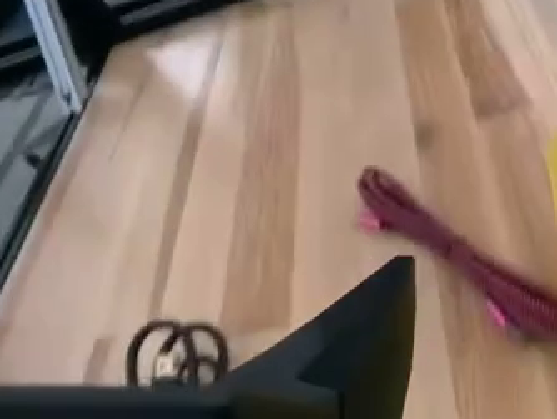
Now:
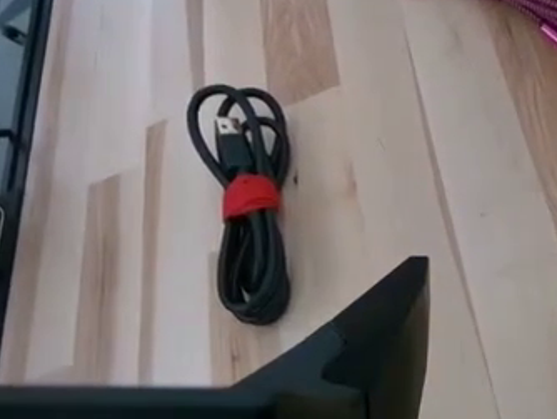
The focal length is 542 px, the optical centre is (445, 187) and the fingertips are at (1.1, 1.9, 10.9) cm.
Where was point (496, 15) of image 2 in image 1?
[447, 277]
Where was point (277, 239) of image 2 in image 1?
out of view
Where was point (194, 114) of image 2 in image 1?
[136, 347]
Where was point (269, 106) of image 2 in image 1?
[215, 339]
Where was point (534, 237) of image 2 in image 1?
out of view
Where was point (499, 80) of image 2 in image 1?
[442, 353]
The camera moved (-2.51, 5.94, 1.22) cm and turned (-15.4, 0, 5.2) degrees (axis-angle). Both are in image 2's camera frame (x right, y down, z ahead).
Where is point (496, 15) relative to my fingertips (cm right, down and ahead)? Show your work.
Match in image 1: (447, 277)
Lens distortion: small
Corrected for the turn = (447, 277) rotated by (15.4, 0, -5.2) degrees = (448, 130)
Parallax in y = 130 − 15 = 115 px
Pixels from centre = 130 − 187 = -57 px
Depth = (focal length × move down − pixels from centre × move ahead) / parallax = (542 × 5.94 − (-57) × 1.22) / 115 = (3219.48 − (-69.54)) / 115 = 3289.02 / 115 = 28.6 cm
Right of the camera = (x − centre x) × depth / focal length = (496 − 445) × 28.6 / 542 = 2.7 cm
Down from the camera = (y − centre y) × depth / focal length = (15 − 187) × 28.6 / 542 = -9.1 cm
Offset = (right, down, depth) − fingertips = (2.7, -9.1, 28.6) − (1.1, 1.9, 10.9) = (1.6, -11.0, 17.7) cm
If I closed now, would that point be between the fingertips? no
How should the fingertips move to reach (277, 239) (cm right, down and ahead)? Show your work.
Match in image 1: out of view, so can't triangulate
Depth ≈ 25.8 cm
Right of the camera = (x − centre x) × depth / focal length = (277 − 445) × 25.8 / 542 = -8.0 cm
Down from the camera = (y − centre y) × depth / focal length = (239 − 187) × 25.8 / 542 = 2.5 cm
Offset = (right, down, depth) − fingertips = (-8.0, 2.5, 25.8) − (1.1, 1.9, 10.9) = (-9.1, 0.6, 14.9) cm
If I closed now, would that point be between the fingertips? no
